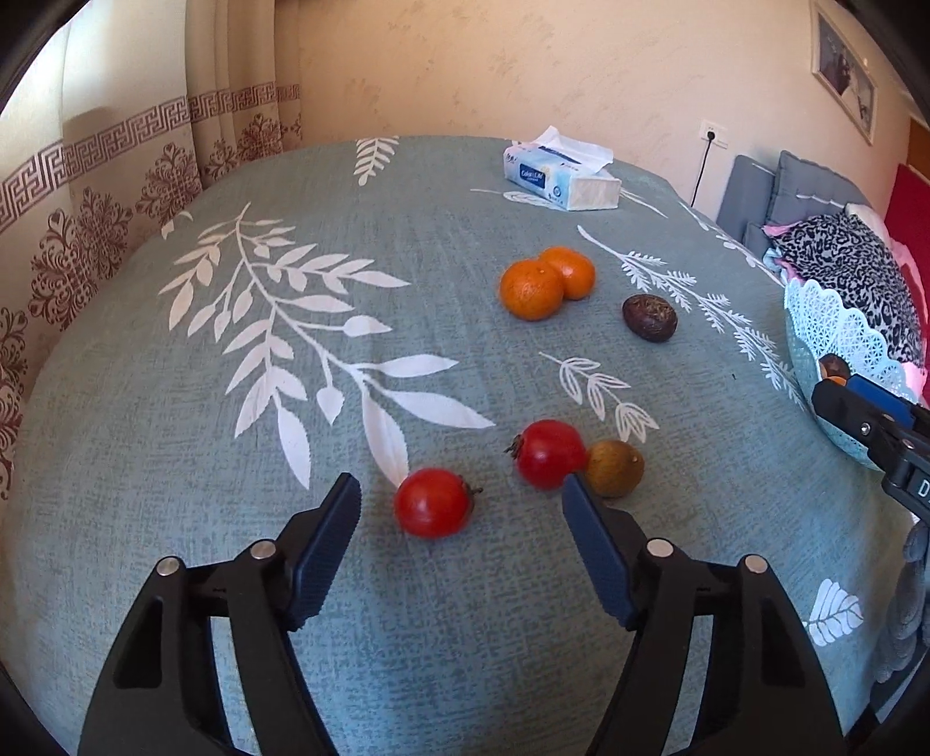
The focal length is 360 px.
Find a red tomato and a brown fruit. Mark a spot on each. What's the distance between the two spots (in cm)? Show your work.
Red tomato: pixel (434, 502), depth: about 11.5 cm
Brown fruit: pixel (615, 468), depth: about 13.2 cm
Gap in the image plane: about 7.1 cm
Depth gap = 13.2 - 11.5 = 1.7 cm
Total distance = sqrt(gap in the image plane^2 + depth gap^2) = sqrt(7.1^2 + 1.7^2) = 7.3 cm
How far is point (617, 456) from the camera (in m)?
0.13
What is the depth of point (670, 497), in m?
0.14
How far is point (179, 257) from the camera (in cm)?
24.1
